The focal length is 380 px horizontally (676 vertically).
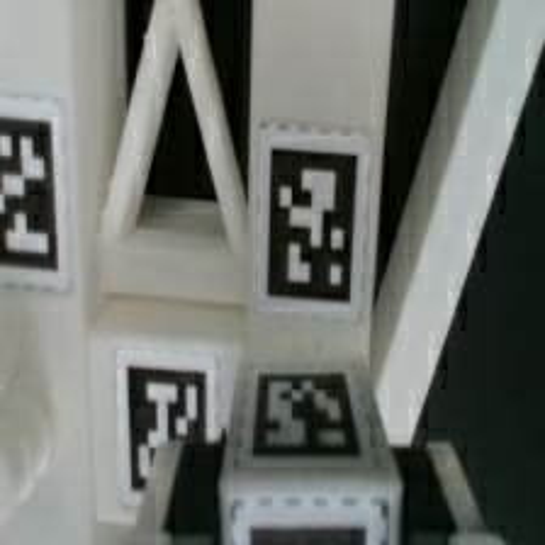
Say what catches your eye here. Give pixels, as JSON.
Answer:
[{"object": "cross-braced plate", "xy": [190, 232]}]

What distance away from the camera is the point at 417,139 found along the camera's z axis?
18.1 cm

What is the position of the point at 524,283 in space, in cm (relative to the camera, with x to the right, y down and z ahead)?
(12.2, 0.4, 19.0)

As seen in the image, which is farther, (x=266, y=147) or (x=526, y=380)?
(x=526, y=380)

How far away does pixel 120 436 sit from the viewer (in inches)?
3.95

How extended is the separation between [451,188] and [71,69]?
0.140m

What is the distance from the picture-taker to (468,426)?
0.203 m

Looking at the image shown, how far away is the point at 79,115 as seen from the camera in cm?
9.2

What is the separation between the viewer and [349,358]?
9.5 cm

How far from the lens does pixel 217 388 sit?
0.098 m

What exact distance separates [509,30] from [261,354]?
0.415ft

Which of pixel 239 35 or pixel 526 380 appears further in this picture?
pixel 526 380

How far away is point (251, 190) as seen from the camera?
0.295 ft

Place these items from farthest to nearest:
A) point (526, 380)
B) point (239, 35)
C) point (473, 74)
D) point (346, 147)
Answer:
point (526, 380), point (239, 35), point (473, 74), point (346, 147)

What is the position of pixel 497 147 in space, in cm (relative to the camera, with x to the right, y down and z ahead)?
(9.0, -2.8, 15.7)

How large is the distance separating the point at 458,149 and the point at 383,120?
8.8 centimetres

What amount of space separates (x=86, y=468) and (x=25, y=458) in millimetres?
15

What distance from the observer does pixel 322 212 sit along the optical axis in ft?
0.295
